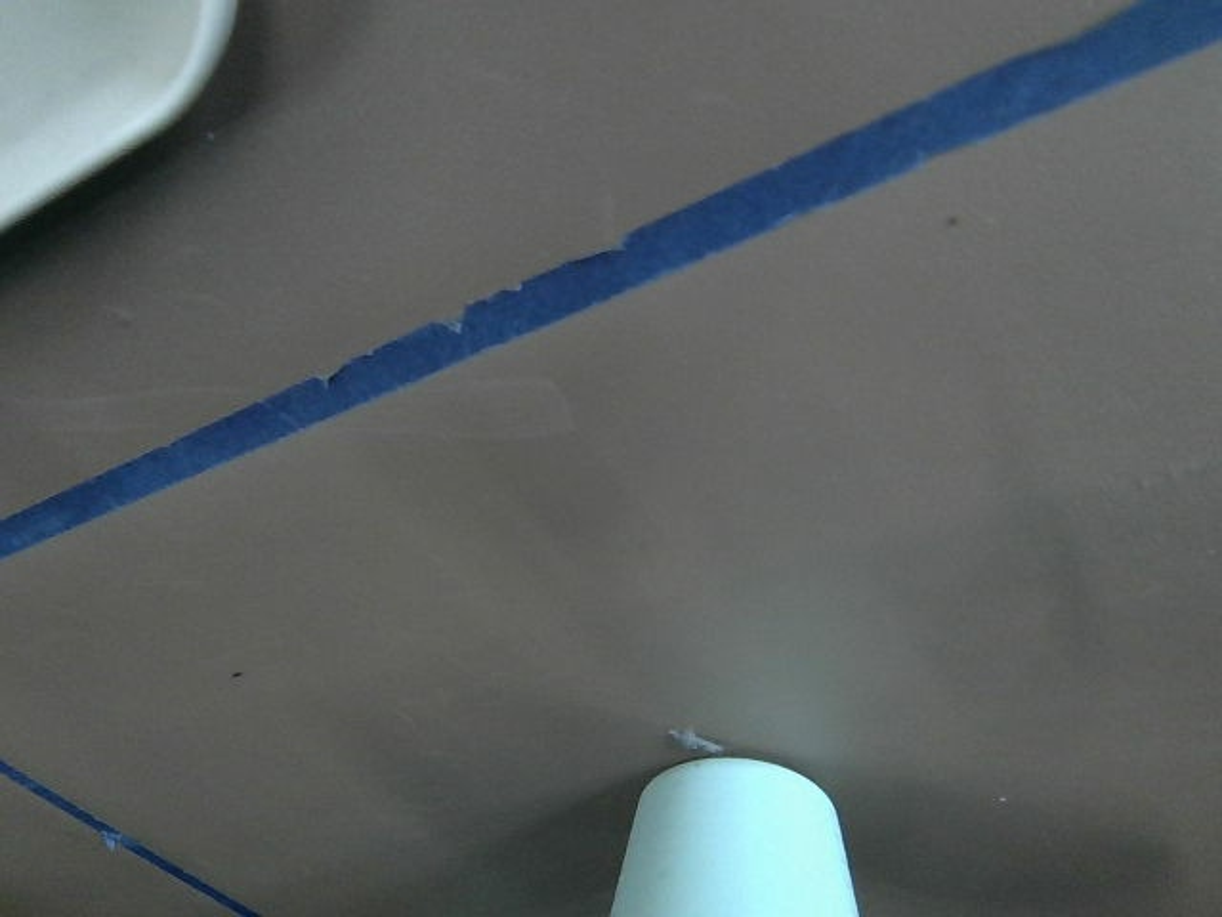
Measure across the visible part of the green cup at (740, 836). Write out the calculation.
Physical size ≈ 5.9 cm
Opposite edges: (629, 836), (842, 836)
Size in pixels = 842 − 629 = 213 px
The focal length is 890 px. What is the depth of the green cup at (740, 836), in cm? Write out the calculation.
Distance = focal length × physical size / size in pixels = 890 × 5.9 / 213 = 24.7 cm
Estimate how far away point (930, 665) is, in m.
0.212
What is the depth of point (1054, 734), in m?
0.224
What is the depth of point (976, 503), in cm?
17.7
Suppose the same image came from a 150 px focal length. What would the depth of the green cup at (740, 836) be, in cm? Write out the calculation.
Distance = focal length × physical size / size in pixels = 150 × 5.9 / 213 = 4.2 cm
